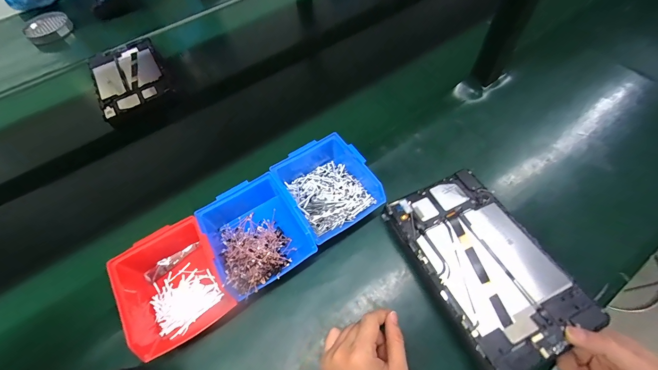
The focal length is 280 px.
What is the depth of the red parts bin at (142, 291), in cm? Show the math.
Edge pixels: (117, 309), (215, 257)
Actual size ≈ 15.0 cm
Apparent size = √((215 - 117)² + (309 - 257)²) = 111 px
Depth = focal length · actual size / apparent size = 280 · 15.0 / 111 = 37.8 cm
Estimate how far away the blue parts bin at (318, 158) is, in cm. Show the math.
Edge pixels: (303, 145), (355, 223)
Actual size ≈ 14.7 cm
Apparent size = √((355 - 303)² + (223 - 145)²) = 94 px
Depth = focal length · actual size / apparent size = 280 · 14.7 / 94 = 43.8 cm
